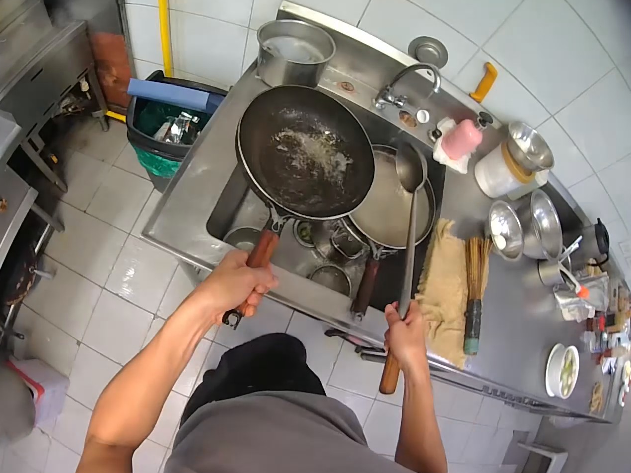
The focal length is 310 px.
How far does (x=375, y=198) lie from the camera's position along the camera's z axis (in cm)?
83.6

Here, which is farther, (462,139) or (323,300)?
(462,139)

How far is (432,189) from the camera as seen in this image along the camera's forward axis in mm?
798

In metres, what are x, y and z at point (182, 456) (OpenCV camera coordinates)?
(-0.176, 0.310, 0.315)

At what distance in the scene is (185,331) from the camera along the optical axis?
32.6cm

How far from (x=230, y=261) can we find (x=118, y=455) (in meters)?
0.299

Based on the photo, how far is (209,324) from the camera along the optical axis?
352mm

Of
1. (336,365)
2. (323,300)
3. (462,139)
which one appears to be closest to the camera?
(323,300)

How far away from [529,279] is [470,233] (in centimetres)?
37.0

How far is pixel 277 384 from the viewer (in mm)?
495

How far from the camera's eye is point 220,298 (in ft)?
1.130

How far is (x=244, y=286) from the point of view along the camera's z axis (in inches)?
14.06

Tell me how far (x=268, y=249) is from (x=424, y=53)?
68.5 cm

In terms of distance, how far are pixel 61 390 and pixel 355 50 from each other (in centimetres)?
171.6

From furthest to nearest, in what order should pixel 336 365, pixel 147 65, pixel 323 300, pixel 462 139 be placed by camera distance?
pixel 336 365 → pixel 147 65 → pixel 462 139 → pixel 323 300

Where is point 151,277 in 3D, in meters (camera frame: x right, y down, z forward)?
(-0.753, 0.184, 1.255)

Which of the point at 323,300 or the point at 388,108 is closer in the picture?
the point at 323,300

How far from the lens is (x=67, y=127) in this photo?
1272 mm

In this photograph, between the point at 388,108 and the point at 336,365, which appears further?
the point at 336,365

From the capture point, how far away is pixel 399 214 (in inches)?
32.21

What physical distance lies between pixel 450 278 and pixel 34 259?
162.0 centimetres

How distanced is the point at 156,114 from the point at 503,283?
1.455 meters

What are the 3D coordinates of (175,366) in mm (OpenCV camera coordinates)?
(-167, 159, 319)
